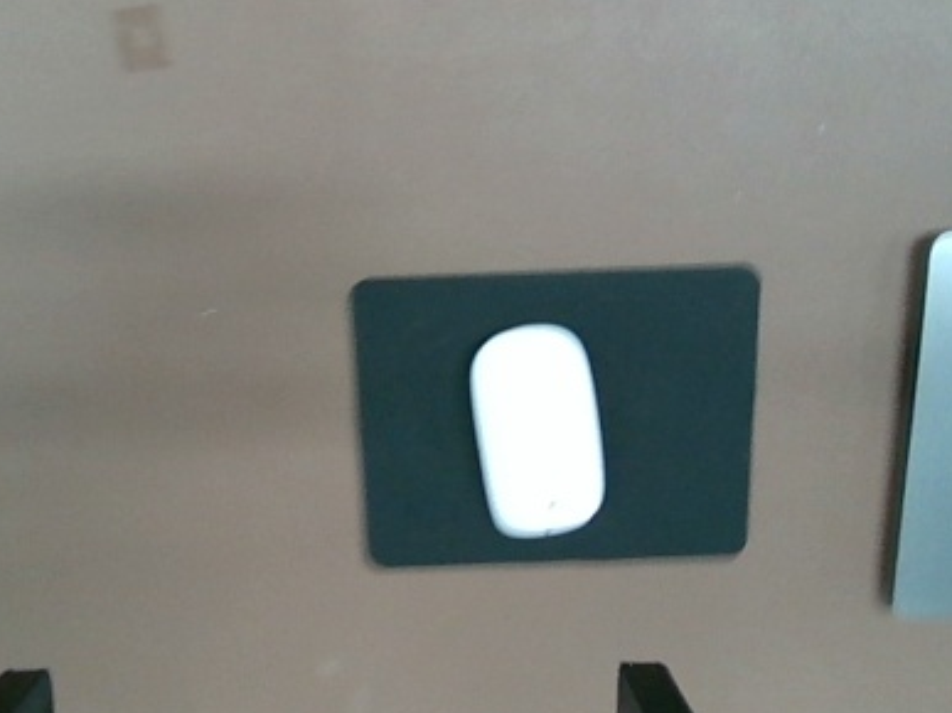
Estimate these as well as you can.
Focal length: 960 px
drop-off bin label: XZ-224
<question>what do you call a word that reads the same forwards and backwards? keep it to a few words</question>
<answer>a palindrome</answer>
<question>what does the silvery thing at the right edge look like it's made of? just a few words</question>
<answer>metal, probably aluminum</answer>
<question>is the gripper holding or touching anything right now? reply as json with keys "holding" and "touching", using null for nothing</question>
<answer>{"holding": null, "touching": null}</answer>
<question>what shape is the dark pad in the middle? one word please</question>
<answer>rectangle</answer>
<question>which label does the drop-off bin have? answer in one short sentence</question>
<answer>the drop-off bin is labeled XZ-224.</answer>
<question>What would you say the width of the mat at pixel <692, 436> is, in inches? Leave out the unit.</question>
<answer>8.2</answer>
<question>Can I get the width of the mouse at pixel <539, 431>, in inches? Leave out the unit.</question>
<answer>2.6</answer>
